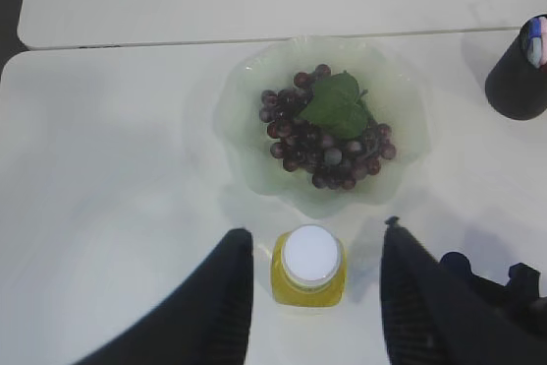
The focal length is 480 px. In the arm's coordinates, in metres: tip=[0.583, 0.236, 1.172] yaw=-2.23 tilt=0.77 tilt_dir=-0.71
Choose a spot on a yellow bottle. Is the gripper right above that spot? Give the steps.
Yellow bottle: at (308, 270)
Spot straight below the gripper: (290, 324)
Offset right in the picture ≈ 0.008 m
Offset up in the picture ≈ 0.027 m
Picture right, in the arm's axes = (cos(yaw), sin(yaw)) = (cos(-2.23), sin(-2.23)) = (-0.612, -0.790)
Picture up, in the arm's axes = (-sin(yaw), cos(yaw)) = (0.790, -0.612)
Move = offset right * picture right + offset up * picture up = 0.008 * (-0.612, -0.790) + 0.027 * (0.790, -0.612) = (0.016, -0.023) m
New position = tip + move = (0.583, 0.236) + (0.016, -0.023) = (0.599, 0.213) m
Length of the move = sqrt(0.016^2 + (-0.023)^2) = 0.028 m
Lined up (within 0.02 m)? 0.028 >= 0.02, so no
